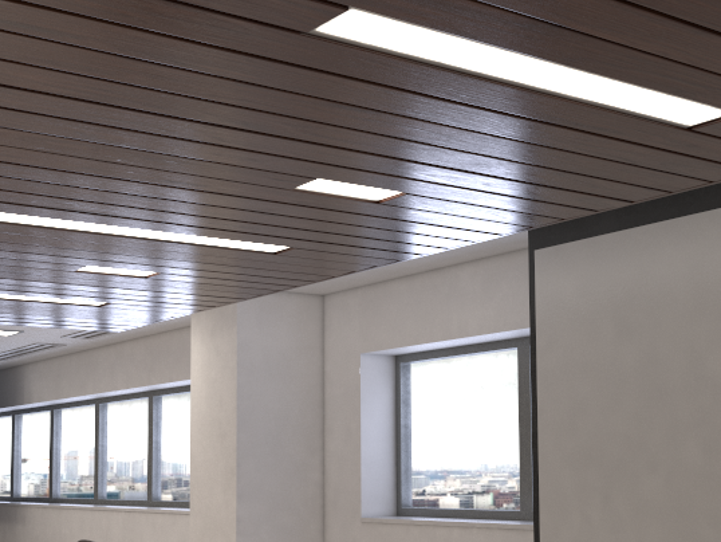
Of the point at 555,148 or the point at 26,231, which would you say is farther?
the point at 26,231

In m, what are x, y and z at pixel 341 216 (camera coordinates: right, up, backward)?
(-0.08, 0.24, -5.41)

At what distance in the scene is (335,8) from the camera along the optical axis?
301cm

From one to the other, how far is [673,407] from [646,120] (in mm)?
3006

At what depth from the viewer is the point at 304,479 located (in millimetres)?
10632

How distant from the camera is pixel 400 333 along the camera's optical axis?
9942mm

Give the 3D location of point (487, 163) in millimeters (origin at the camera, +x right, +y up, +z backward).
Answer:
(474, 402, -4453)

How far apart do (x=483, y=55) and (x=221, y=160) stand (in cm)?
141

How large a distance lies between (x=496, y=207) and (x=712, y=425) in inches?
79.7

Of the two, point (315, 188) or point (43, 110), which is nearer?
point (43, 110)

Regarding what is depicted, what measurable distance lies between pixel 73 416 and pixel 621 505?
11901 millimetres

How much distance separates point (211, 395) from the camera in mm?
10799

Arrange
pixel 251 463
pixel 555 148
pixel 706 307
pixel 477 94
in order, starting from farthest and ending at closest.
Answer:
1. pixel 251 463
2. pixel 706 307
3. pixel 555 148
4. pixel 477 94

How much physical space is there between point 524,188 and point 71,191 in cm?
182

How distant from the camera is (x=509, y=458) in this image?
9255 mm

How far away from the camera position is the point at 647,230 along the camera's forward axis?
6811 millimetres

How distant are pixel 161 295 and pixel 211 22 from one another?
15.9 feet

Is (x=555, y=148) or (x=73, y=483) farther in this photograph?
(x=73, y=483)

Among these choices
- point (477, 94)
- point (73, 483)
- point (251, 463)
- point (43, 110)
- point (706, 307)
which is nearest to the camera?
point (477, 94)

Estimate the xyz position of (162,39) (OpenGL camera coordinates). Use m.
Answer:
(-0.51, 0.60, -3.25)

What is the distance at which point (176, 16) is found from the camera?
3.09 meters

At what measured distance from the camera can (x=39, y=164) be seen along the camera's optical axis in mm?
4552

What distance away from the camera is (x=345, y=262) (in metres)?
6.58
